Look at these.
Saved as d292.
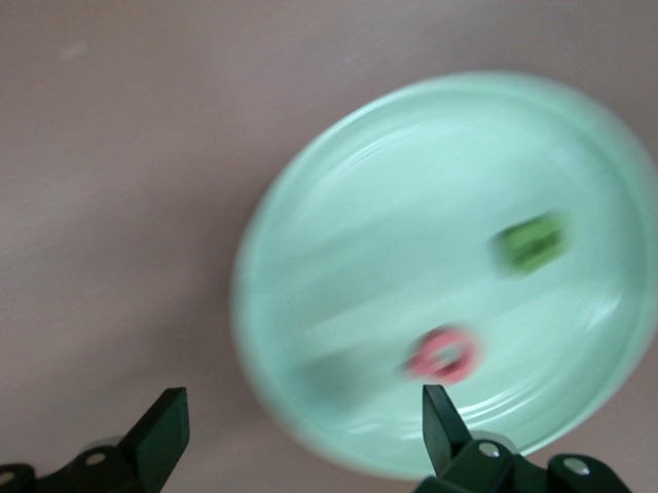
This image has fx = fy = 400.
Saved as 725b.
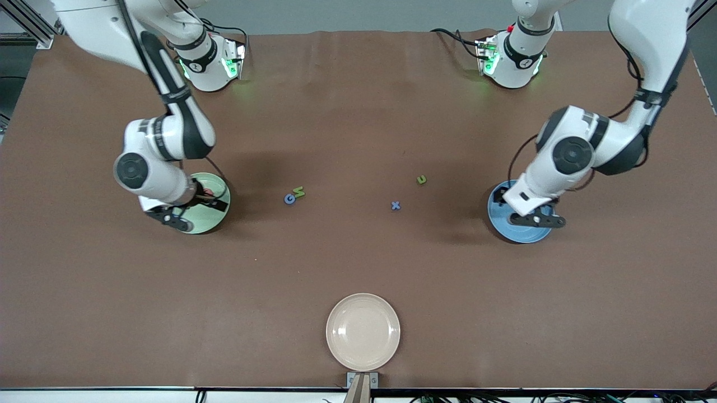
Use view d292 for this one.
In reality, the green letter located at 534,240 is 3 cm wide.
